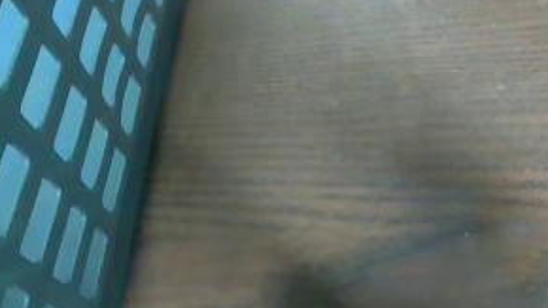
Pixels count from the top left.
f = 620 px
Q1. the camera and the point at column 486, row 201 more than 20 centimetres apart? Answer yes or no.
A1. Yes.

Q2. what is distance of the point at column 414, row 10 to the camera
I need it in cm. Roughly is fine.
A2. Estimated at 32 centimetres.

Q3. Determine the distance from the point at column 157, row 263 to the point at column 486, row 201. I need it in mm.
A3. I get 147 millimetres.

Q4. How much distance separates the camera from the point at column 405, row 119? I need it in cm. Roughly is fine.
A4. Maybe 29 centimetres.

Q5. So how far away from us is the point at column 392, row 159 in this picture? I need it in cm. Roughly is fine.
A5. Approximately 28 centimetres.

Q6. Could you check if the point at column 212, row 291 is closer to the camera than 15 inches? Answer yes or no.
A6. Yes.

